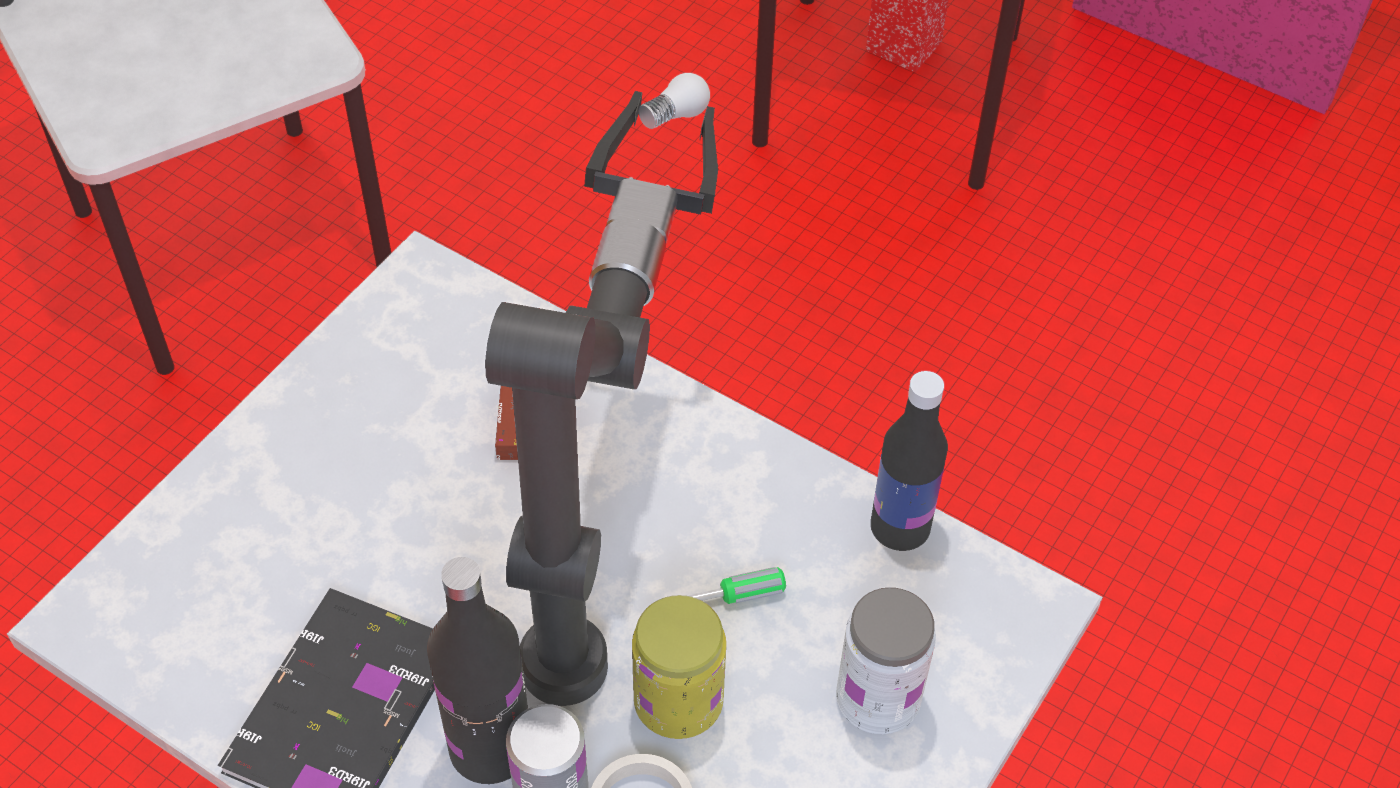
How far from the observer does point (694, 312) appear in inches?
116.99

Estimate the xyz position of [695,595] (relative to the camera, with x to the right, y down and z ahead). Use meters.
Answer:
(-0.004, 0.191, 1.749)

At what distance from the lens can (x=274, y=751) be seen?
1.647 meters

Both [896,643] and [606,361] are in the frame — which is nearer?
[606,361]

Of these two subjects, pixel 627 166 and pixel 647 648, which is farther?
pixel 627 166

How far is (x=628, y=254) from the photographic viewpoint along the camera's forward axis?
159.9 cm

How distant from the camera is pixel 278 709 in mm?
1672

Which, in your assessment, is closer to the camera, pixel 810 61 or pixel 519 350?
pixel 519 350

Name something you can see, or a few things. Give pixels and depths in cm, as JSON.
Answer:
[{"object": "jar", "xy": [885, 660], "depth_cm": 157.4}, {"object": "bottle", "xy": [911, 468], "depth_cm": 169.0}]

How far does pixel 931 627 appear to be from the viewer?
5.215 feet

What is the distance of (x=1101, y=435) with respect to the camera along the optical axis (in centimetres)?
283.7

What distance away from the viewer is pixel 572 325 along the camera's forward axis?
133.1cm

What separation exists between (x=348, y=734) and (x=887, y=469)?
0.548 m

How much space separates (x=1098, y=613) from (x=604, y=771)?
47.69 inches

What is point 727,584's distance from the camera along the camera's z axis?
5.731 feet

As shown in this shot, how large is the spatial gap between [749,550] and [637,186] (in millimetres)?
380

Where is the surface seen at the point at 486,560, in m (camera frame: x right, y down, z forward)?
(-0.207, 0.162, 1.789)

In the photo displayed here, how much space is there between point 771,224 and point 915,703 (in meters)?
1.542
